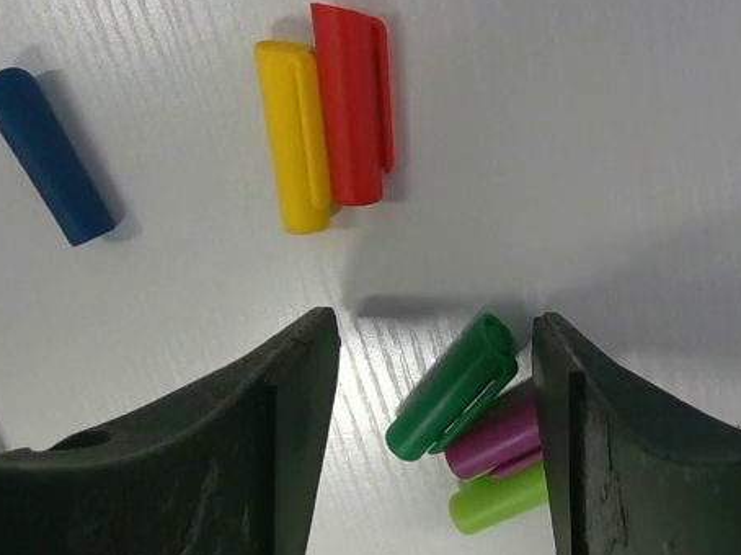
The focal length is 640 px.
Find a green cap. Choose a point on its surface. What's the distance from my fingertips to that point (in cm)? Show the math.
Where the fingertips would meet: pixel (446, 319), depth ≈ 14.9 cm
Green cap: pixel (474, 369), depth ≈ 14.6 cm
Forward = object depth - fingertip depth = 14.6 - 14.9 = -0.3 cm
Right of the fingertips ≈ 0.6 cm
Down from the fingertips ≈ 1.1 cm
Total distance = √(forward² + right² + down²) = √((-0.3)² + 0.6² + 1.1²) = 1.3 cm
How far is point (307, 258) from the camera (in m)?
0.15
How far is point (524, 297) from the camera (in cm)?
15.0
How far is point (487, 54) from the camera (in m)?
0.13
